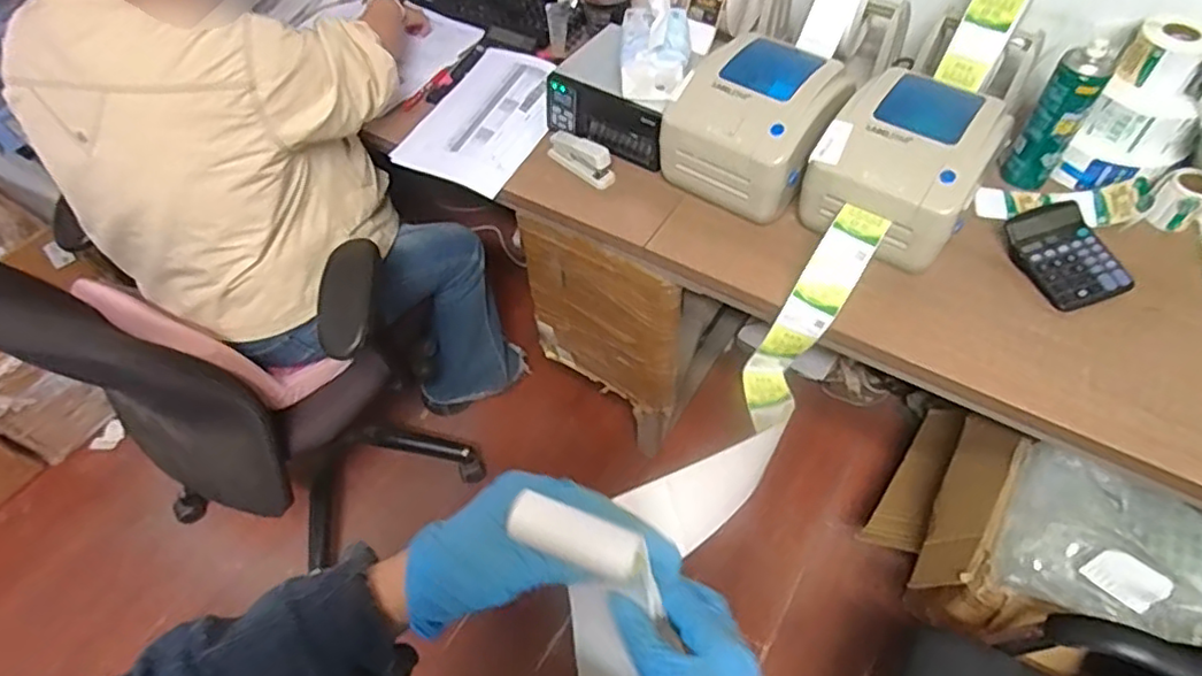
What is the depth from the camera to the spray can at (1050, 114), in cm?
96.6
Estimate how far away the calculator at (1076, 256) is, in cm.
94.0
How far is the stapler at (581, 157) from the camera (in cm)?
110.3
